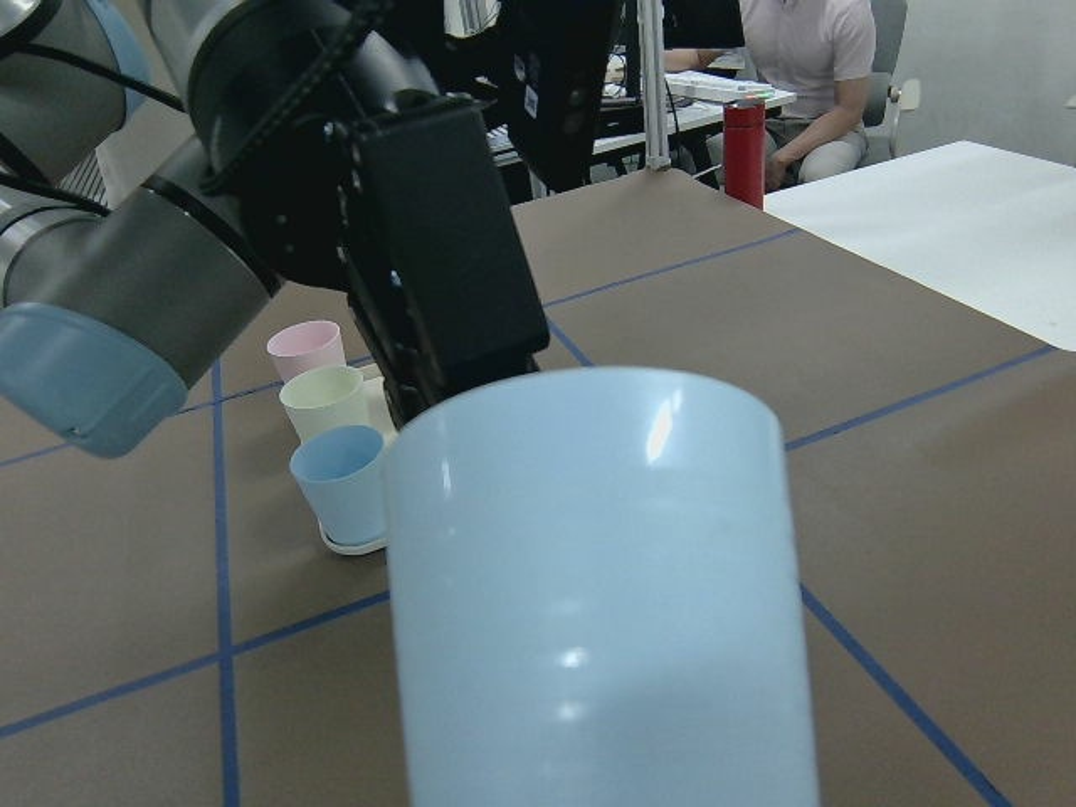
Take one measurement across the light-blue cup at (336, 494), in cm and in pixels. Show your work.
Physical size ≈ 10.3 cm
Opposite edges: (335, 428), (338, 550)
Apparent size = sqrt((338 - 335)^2 + (550 - 428)^2) = 122 px
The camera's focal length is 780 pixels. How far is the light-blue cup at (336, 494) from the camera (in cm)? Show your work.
Depth = focal length * physical size / apparent size = 780 * 10.3 / 122 = 65.9 cm
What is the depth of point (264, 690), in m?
0.55
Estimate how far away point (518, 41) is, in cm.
28.5
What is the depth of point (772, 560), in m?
0.14
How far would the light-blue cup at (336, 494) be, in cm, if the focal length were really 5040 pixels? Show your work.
Depth = focal length * physical size / apparent size = 5040 * 10.3 / 122 = 425.5 cm
